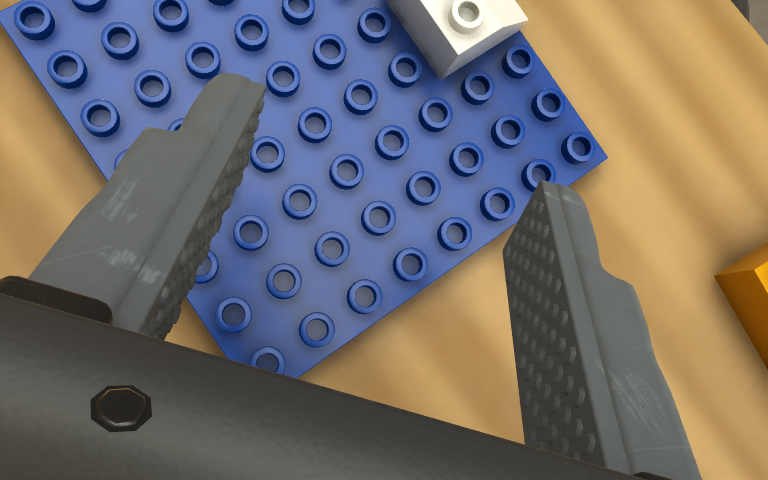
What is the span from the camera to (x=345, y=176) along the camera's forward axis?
0.206m

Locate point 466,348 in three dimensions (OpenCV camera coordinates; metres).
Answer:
(0.024, 0.032, 0.213)

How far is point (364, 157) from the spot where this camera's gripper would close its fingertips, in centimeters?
5.8

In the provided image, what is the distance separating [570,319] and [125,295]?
0.218 ft

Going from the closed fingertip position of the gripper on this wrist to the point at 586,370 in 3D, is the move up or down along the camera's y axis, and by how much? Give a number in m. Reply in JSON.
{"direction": "down", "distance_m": 0.033}

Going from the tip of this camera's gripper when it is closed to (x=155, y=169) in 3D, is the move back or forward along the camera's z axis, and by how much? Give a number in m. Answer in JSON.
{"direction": "back", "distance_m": 0.045}

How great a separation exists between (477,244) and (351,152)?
0.045 m

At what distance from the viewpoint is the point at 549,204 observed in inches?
5.58

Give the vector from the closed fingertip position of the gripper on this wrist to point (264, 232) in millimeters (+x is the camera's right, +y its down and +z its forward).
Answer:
(-34, 12, 44)

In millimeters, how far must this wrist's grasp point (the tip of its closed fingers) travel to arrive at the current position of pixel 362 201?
55

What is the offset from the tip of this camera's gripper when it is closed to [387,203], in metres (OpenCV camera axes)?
(-0.001, 0.004, 0.052)

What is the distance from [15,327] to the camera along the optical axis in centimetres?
6.1

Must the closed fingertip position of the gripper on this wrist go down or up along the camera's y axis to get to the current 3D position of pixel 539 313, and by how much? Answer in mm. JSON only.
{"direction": "down", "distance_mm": 27}

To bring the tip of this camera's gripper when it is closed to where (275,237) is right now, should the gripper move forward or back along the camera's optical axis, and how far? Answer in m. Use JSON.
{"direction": "forward", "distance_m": 0.049}

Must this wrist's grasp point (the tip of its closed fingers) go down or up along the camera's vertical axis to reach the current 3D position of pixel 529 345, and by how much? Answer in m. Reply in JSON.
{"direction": "down", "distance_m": 0.032}

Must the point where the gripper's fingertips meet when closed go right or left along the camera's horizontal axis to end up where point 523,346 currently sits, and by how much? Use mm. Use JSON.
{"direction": "right", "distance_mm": 23}

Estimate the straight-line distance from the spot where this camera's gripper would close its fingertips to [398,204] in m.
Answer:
0.057

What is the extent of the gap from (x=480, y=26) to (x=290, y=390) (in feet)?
0.517

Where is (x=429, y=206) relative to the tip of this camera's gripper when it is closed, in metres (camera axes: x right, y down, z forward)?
(0.012, 0.004, 0.058)

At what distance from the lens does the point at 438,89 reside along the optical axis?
0.216 m
